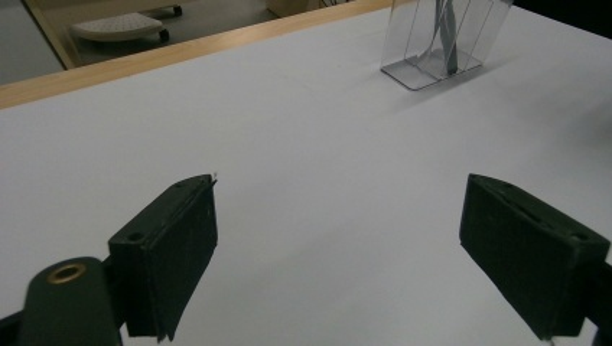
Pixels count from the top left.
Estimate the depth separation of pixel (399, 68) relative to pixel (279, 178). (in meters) 0.092 meters
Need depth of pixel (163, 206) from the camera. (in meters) 0.075 meters
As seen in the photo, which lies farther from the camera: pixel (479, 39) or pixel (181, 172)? Pixel (479, 39)
